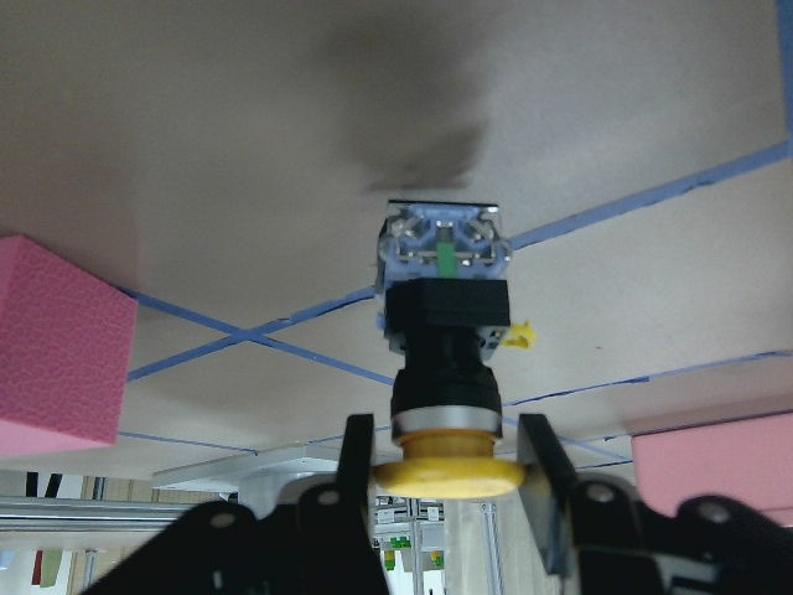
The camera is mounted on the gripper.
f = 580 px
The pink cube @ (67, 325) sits 7.9 in from the camera.
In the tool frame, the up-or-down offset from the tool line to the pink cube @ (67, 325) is 0.7 in up.
